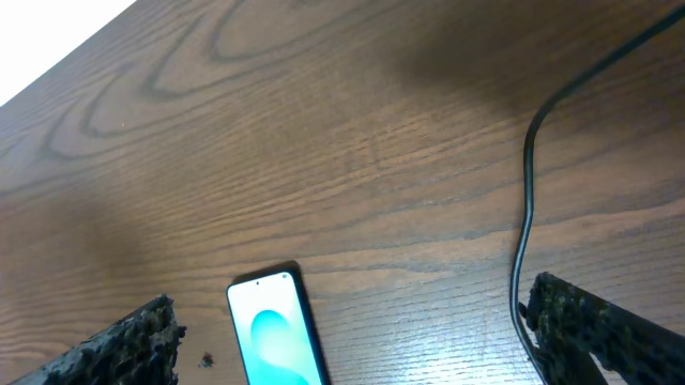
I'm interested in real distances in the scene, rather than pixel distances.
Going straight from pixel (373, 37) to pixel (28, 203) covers 49.7 cm.
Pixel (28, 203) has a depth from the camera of 45.7 cm.
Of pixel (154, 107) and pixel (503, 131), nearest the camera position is pixel (503, 131).
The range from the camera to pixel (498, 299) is 22.5 cm.
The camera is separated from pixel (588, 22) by 20.9 cm.
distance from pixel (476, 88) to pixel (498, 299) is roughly 14.1 cm
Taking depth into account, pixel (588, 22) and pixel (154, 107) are 37.8 cm apart.
